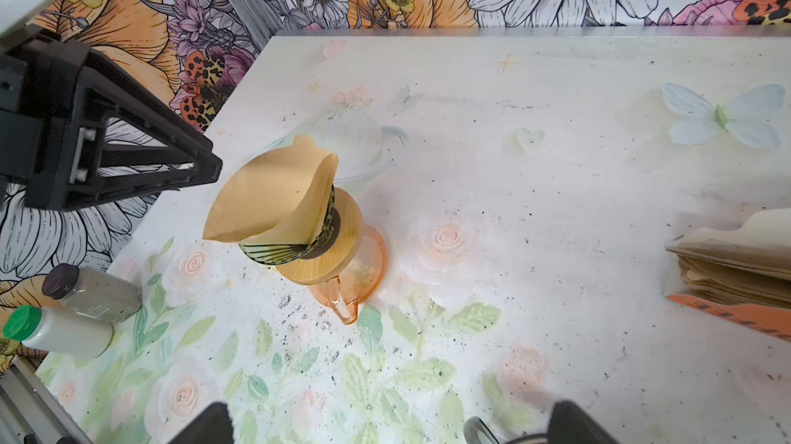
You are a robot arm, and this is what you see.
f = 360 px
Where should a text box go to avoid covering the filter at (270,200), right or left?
right
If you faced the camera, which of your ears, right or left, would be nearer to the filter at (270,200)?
right
